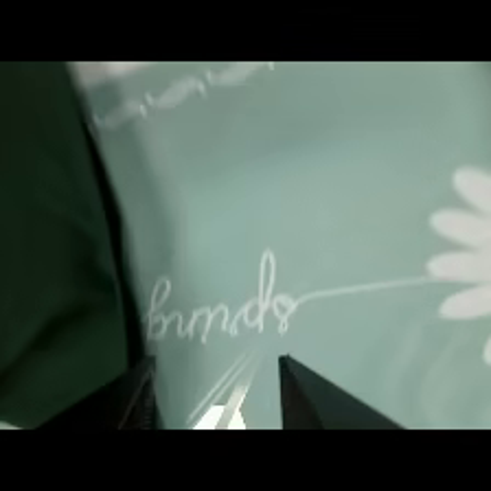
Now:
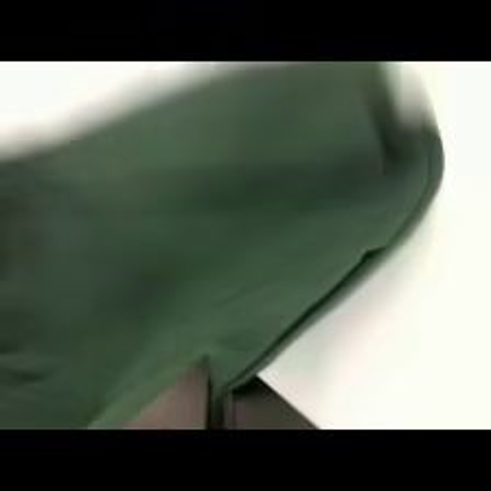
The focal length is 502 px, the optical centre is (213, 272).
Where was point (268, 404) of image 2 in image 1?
on the gripper
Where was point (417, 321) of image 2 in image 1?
out of view
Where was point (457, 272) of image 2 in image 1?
out of view
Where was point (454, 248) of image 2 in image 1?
out of view
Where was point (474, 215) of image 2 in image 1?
out of view
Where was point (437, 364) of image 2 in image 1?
out of view
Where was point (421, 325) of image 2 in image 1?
out of view
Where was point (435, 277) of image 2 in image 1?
out of view
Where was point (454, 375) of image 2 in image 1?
out of view
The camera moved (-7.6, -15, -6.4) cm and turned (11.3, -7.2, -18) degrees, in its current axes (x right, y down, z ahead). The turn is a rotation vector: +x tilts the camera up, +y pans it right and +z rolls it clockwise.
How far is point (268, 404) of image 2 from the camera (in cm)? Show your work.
In image 1: it moves with the camera, so can't triangulate
Depth: about 14.6 cm
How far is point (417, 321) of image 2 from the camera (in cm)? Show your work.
In image 1: out of view, so can't triangulate
Depth: about 32.5 cm
